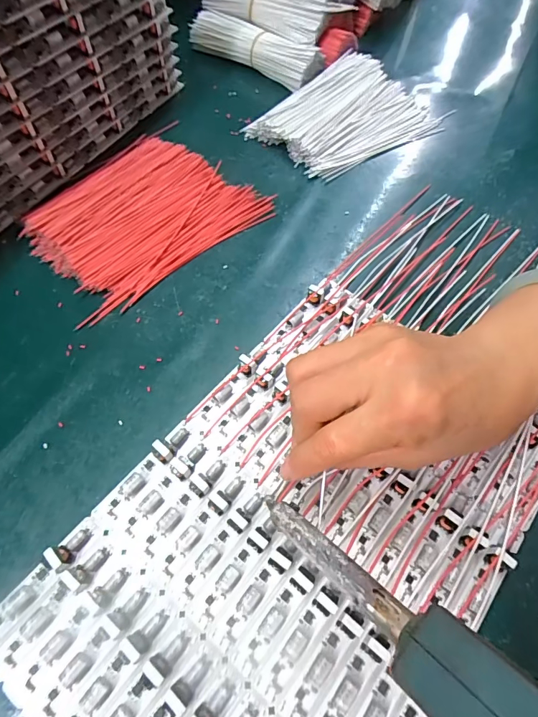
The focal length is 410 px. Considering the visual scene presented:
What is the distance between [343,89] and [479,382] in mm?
349

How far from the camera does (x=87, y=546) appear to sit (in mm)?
222

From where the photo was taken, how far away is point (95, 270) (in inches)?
11.85

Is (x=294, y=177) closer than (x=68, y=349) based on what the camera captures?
No

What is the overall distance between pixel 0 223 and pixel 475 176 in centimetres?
41.0

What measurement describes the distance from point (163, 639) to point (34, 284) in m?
0.250

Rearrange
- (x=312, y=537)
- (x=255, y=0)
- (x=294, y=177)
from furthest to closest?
(x=255, y=0)
(x=294, y=177)
(x=312, y=537)

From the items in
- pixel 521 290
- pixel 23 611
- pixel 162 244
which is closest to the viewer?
pixel 23 611

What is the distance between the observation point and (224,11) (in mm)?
435

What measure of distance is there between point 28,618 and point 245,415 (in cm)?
15.2

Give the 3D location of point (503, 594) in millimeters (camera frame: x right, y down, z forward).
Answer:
(125, 126, 217)

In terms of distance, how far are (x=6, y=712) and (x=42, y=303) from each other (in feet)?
0.769

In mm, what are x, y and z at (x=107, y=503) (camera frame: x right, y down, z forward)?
(-93, 83, 234)

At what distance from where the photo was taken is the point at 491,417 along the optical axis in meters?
0.190

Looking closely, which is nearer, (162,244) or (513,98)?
(162,244)

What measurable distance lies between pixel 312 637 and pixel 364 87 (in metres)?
0.465

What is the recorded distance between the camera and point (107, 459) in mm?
246

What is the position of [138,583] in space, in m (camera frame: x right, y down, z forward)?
(-0.069, 0.118, 0.215)

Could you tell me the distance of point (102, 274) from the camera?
0.301 meters

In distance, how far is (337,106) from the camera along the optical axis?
0.391 m

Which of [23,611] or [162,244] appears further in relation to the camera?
[162,244]

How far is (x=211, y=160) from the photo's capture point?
37.6 cm

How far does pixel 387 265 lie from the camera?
12.51 inches
